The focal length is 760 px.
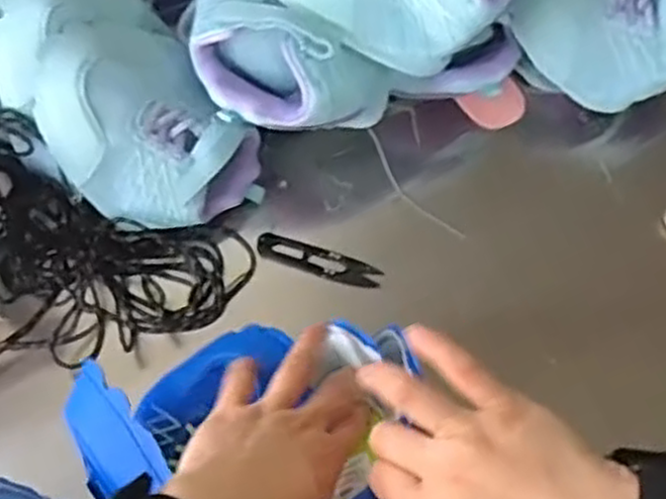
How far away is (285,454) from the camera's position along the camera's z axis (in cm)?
36.0

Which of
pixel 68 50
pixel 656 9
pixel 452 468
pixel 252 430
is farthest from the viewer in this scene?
pixel 656 9

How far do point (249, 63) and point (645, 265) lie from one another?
430mm

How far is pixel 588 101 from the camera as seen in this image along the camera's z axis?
0.641 meters

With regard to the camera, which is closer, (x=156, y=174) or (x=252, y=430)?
(x=252, y=430)

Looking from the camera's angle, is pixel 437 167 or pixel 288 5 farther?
pixel 437 167

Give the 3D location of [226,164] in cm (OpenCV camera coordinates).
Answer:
(-8.4, -6.6, 60.4)

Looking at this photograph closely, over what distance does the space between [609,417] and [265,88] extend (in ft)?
1.650

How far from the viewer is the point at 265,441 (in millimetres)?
360

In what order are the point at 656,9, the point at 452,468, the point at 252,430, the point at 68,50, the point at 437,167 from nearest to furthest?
the point at 452,468 < the point at 252,430 < the point at 68,50 < the point at 656,9 < the point at 437,167

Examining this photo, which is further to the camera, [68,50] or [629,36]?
[629,36]

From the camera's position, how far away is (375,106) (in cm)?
59.1

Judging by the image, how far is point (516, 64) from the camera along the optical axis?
0.661 meters

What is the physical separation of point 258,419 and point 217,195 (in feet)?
0.875

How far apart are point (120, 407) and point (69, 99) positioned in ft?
0.824

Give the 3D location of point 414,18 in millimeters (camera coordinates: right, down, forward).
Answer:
(60, -168, 575)

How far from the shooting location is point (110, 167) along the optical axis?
1.901 ft

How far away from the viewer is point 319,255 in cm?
62.0

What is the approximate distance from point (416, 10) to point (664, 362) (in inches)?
17.25

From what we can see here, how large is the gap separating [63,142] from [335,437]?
0.309 metres

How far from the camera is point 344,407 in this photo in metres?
0.417

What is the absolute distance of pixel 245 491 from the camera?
325 mm

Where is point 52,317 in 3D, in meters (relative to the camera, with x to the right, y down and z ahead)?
(-0.227, 0.056, 0.608)
